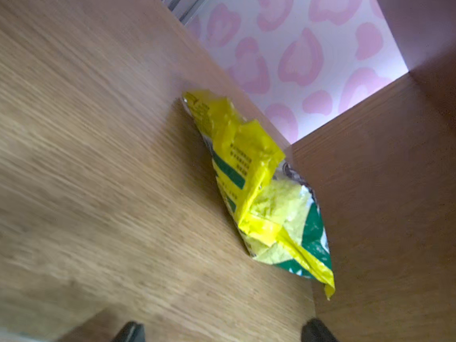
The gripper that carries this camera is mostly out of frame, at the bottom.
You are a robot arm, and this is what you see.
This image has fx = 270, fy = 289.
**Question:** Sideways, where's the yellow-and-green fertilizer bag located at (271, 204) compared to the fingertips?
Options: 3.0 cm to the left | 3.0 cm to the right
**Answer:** 3.0 cm to the right

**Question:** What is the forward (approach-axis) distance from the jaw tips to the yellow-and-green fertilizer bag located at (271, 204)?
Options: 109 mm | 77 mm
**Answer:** 77 mm

